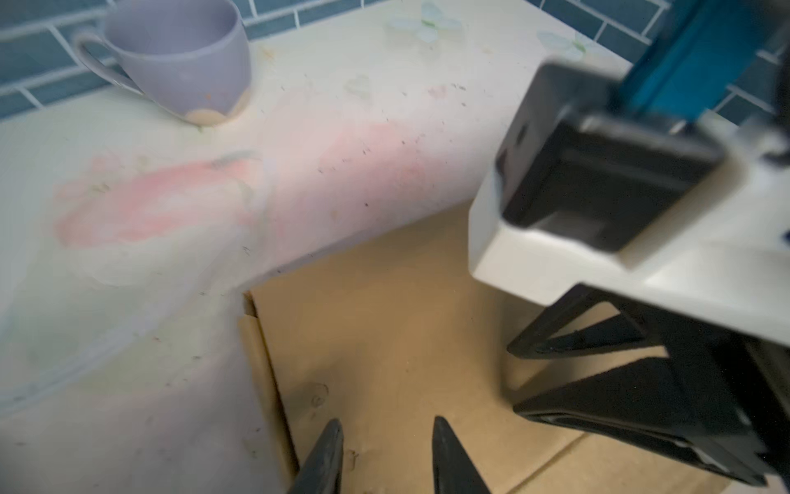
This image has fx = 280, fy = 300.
> Looking at this photo, what's the depth of the lavender mug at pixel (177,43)?
A. 19.1 cm
B. 48.0 cm
C. 30.2 cm
C
> The gripper must shift which way to line up with the lavender mug, left or right?
A. right
B. left
B
> How far vertically does the lavender mug sit from the gripper's forward line, in the gripper's own frame?
A. up 15.9 cm
B. down 15.9 cm
A
